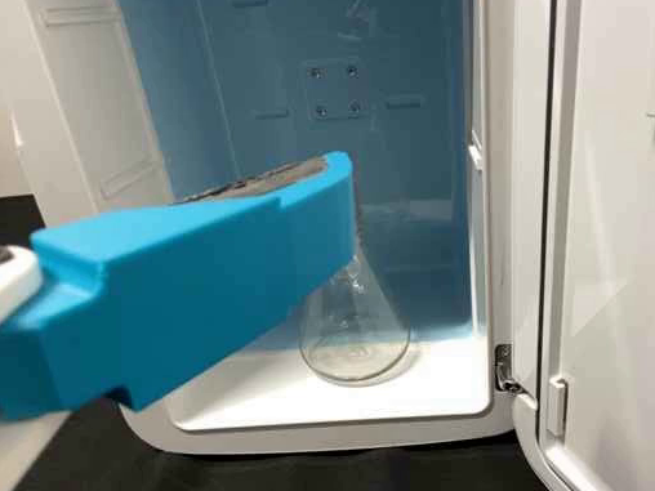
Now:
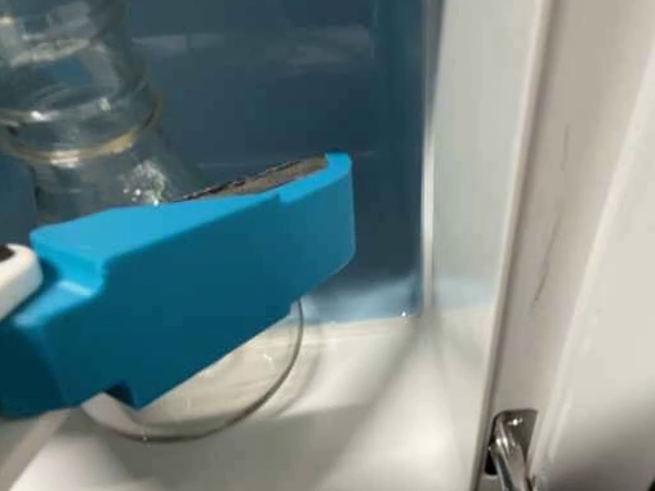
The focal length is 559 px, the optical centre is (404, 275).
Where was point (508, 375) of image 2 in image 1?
[498, 322]
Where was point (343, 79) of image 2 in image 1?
[435, 220]
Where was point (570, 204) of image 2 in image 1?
[507, 244]
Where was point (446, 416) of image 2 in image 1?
[481, 375]
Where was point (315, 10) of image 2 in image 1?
[422, 187]
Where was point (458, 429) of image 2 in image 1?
[484, 372]
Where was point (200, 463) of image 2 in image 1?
[358, 392]
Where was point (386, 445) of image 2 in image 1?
[450, 389]
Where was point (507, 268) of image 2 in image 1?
[490, 270]
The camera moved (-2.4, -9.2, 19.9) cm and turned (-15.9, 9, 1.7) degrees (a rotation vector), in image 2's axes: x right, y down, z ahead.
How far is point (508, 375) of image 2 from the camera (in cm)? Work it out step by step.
In image 1: (498, 322)
Lens distortion: small
With the camera's turn undone = (498, 322) rotated by (15.9, -9, -1.7) degrees = (409, 164)
Disparity in y = 164 - 375 = -211 px
Pixels from centre = 164 - 275 = -111 px
Depth = (focal length * move down - pixels from centre * move ahead) / disparity = (559 * (-9.2) - (-111) * 19.9) / (-211) = (-5142.8 - (-2208.9)) / (-211) = -2933.9 / (-211) = 13.9 cm
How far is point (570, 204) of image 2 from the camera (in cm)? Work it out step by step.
In image 1: (507, 244)
Lens distortion: small
With the camera's turn undone = (507, 244) rotated by (15.9, -9, -1.7) degrees = (417, 81)
Disparity in x = 417 - 570 = -153 px
Pixels from centre = 417 - 404 = 13 px
Depth = (focal length * move right - pixels from centre * move ahead) / disparity = (559 * (-2.4) - 13 * 19.9) / (-153) = (-1341.6 - 258.7) / (-153) = -1600.3 / (-153) = 10.5 cm
